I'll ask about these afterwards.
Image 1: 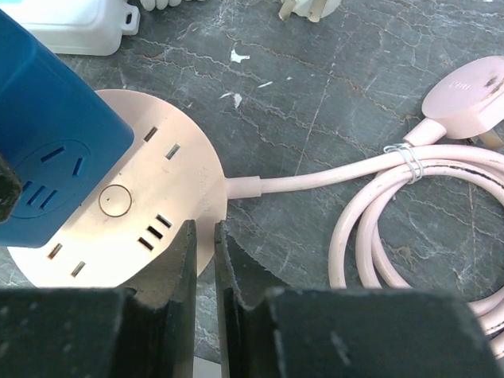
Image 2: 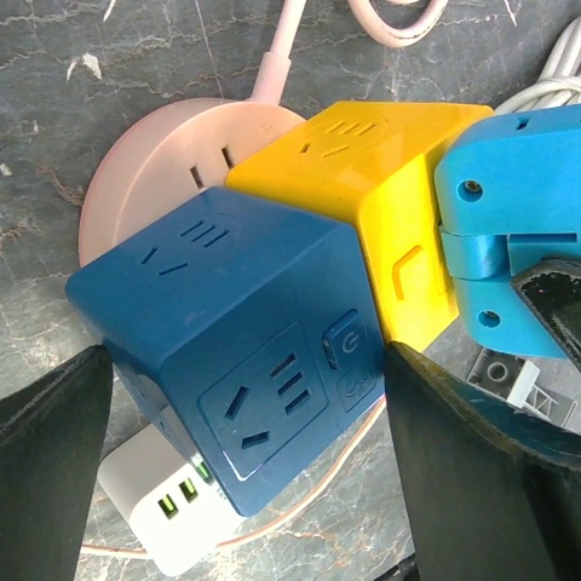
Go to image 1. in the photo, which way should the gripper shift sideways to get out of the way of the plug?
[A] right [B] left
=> [B] left
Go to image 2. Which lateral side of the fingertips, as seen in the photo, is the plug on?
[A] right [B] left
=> [B] left
